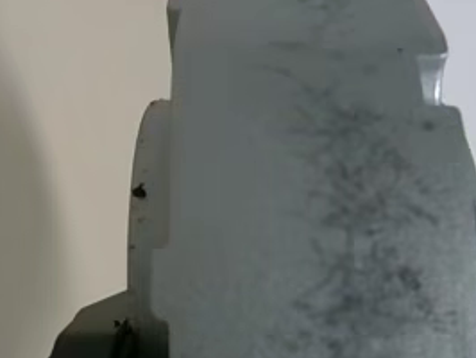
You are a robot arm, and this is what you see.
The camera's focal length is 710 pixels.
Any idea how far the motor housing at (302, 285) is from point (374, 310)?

~0.7 centimeters

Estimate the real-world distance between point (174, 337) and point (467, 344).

Looks like 2.8 centimeters.

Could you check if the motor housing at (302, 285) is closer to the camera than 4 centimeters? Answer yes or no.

No.

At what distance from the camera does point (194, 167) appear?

The camera is 7.4 centimeters from point (194, 167).

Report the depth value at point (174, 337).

Close to 6.7 centimeters.

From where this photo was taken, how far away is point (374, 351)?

I'd estimate 6.6 centimeters.

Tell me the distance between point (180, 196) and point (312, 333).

Close to 1.9 centimeters.

